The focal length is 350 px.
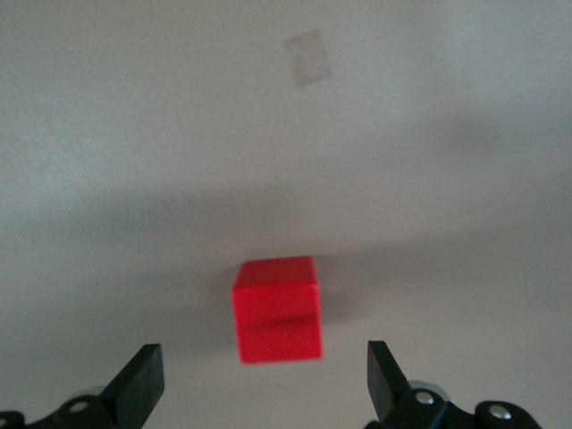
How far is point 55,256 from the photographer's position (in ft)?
0.77

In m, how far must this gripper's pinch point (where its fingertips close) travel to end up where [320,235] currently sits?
0.09

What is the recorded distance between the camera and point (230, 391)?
25.8 cm

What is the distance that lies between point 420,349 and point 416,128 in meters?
0.16

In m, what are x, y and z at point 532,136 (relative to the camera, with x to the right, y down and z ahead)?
(0.157, -0.053, 0.221)

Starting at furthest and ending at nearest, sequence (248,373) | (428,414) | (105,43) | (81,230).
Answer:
(248,373) → (81,230) → (105,43) → (428,414)

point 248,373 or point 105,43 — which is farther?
point 248,373

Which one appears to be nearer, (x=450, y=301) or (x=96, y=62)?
(x=96, y=62)

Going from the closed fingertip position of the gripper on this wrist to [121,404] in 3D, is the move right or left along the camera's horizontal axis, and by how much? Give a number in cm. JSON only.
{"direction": "left", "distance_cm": 4.5}

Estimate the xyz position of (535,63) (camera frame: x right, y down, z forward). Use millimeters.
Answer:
(152, -96, 211)

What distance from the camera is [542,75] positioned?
21.3 centimetres

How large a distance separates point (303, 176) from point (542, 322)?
0.665ft

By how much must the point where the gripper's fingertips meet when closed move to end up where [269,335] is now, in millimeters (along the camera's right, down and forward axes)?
(-1, 7, 40)

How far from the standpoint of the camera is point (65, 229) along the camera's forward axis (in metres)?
0.23

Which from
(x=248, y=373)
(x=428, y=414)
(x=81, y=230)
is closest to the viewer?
(x=428, y=414)

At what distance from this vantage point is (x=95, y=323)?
246 mm

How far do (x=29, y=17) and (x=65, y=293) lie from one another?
176mm

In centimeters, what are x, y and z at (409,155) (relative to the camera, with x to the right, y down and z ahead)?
(7.8, -4.1, 22.3)

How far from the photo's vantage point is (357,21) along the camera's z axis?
0.21m

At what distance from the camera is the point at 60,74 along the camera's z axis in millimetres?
211

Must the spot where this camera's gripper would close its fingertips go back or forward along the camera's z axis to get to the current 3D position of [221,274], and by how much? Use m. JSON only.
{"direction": "forward", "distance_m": 0.075}

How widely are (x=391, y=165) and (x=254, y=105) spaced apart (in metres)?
0.10

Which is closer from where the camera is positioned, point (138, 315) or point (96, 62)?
point (96, 62)

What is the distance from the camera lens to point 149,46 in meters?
0.21

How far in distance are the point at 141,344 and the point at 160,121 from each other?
0.16 m

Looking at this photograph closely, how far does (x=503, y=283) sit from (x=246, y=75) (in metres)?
0.22

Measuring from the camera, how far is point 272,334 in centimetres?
20.4
